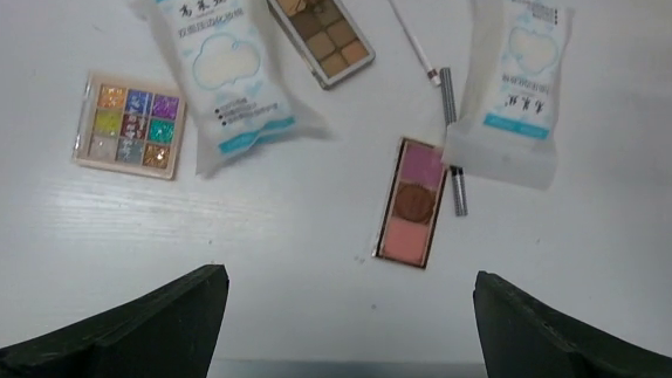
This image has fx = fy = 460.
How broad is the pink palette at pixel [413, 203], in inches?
I'd put it at 1.7 in.
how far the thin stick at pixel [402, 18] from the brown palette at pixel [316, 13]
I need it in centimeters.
About 7.5 cm.
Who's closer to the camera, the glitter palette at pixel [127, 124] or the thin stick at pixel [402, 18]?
The glitter palette sits closer.
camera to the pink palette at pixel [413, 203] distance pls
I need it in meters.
Depth: 0.385 m.
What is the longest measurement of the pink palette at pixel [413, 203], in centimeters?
Best guess, 10.3 cm.
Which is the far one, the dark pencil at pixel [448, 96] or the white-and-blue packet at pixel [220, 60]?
the dark pencil
